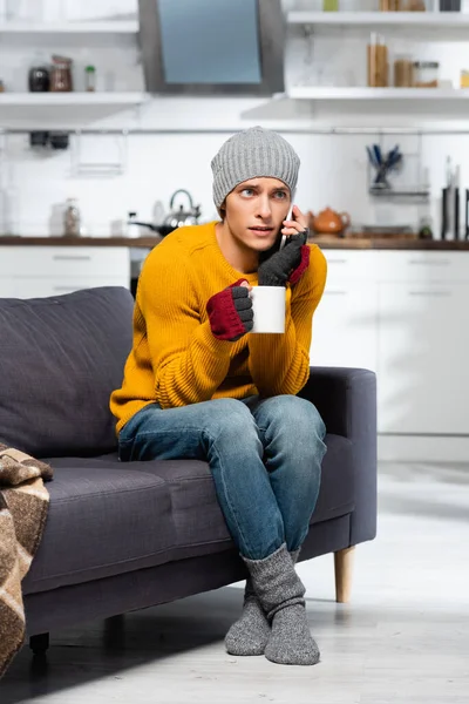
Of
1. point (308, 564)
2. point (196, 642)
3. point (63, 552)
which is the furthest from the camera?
point (308, 564)

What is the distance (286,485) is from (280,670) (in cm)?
36

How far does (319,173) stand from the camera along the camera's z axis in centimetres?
846

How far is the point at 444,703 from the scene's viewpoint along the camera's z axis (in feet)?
10.4

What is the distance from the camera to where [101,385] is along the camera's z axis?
161 inches

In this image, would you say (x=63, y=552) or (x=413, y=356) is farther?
(x=413, y=356)

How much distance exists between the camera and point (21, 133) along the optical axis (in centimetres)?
856

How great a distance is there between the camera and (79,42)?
852cm

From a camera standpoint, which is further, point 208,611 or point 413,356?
point 413,356

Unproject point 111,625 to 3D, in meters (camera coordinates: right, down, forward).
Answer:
(-0.27, 0.60, 3.91)

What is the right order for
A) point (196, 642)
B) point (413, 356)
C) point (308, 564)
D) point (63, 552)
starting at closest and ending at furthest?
point (63, 552) < point (196, 642) < point (308, 564) < point (413, 356)

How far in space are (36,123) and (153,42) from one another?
0.70 m

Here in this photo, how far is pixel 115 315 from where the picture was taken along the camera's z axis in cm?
438

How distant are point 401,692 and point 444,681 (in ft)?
0.43

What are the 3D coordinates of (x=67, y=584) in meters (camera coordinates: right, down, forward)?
(-0.29, 0.40, 3.07)

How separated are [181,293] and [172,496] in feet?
1.65

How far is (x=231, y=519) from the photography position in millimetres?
3436

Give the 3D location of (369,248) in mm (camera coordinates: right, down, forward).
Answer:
(574, -440, 7572)

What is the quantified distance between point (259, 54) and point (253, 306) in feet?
16.7

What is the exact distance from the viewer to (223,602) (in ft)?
13.8

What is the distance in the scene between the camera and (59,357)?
403 centimetres

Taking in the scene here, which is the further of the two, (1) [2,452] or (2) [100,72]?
(2) [100,72]

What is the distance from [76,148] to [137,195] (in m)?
0.37
